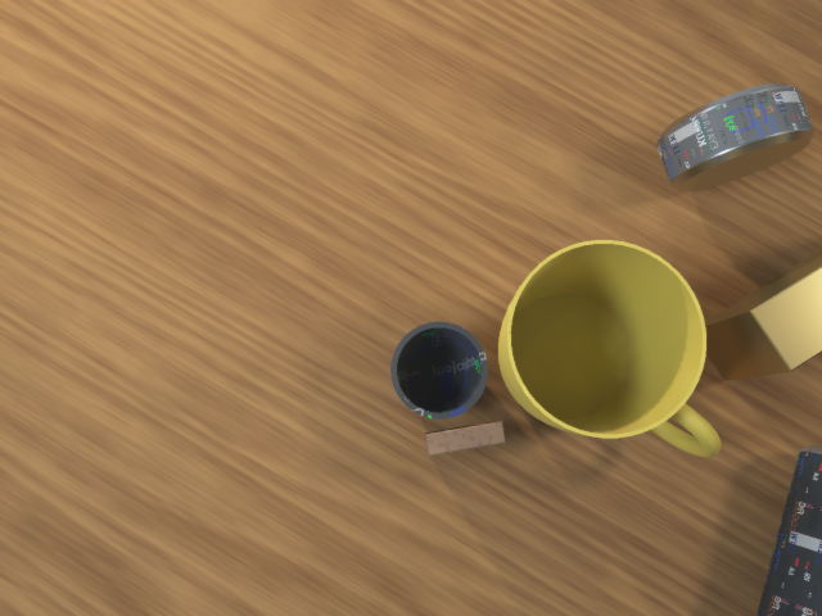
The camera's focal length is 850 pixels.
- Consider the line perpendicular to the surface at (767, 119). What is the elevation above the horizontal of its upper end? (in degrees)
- 87°.
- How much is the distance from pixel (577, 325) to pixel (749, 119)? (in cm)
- 15.7 cm.
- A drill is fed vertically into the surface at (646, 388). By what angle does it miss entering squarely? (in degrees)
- 85°.
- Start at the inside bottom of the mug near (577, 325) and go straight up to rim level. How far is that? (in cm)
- 11.7 cm.
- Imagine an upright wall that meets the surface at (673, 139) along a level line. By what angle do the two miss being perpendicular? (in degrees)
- 71°.
